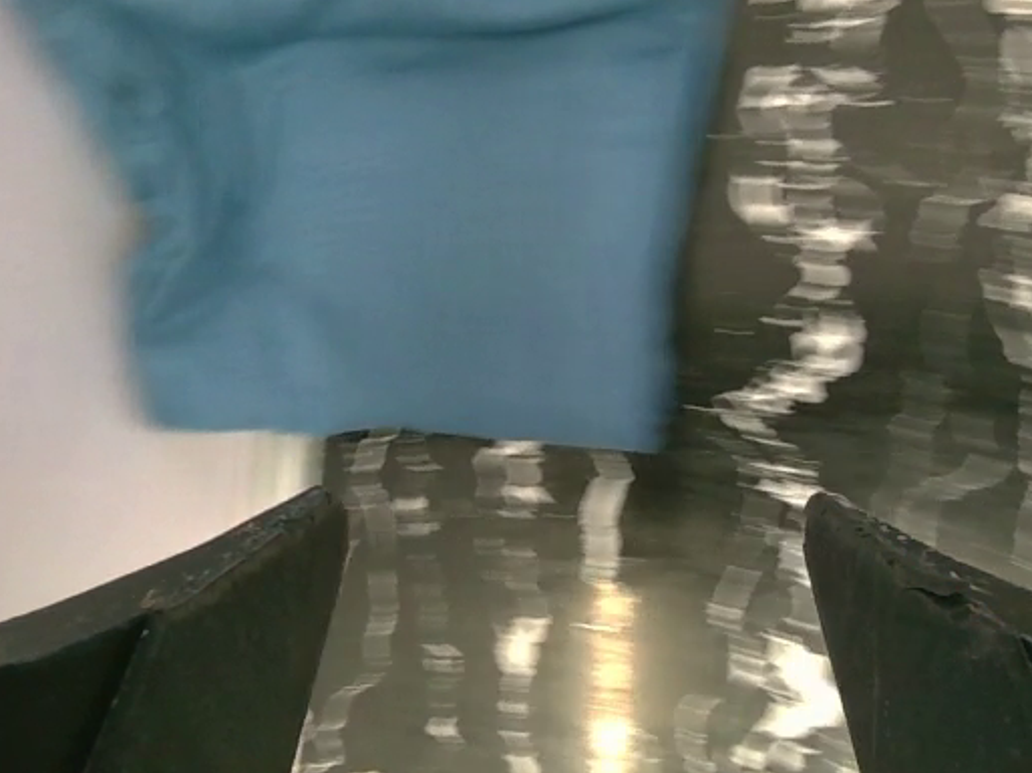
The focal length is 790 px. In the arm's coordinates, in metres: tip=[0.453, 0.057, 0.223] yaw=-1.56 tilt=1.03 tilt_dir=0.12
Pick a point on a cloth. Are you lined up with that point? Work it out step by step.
Cloth: at (405, 143)
Going straight down, the gripper lands at: (664, 527)
Offset right in the picture: about -0.098 m
Offset up in the picture: about 0.152 m
Picture right, in the arm's axes = (cos(yaw), sin(yaw)) = (cos(-1.56), sin(-1.56)) = (0.011, -1.000)
Picture up, in the arm's axes = (-sin(yaw), cos(yaw)) = (1.000, 0.011)
Move = offset right * picture right + offset up * picture up = -0.098 * (0.011, -1.000) + 0.152 * (1.000, 0.011) = (0.151, 0.100) m
Target = tip + move = (0.453, 0.057) + (0.151, 0.100) = (0.604, 0.157) m
Length of the move = sqrt(0.151^2 + 0.100^2) = 0.181 m
Lined up (within 0.02 m)? 0.181 >= 0.02, so no
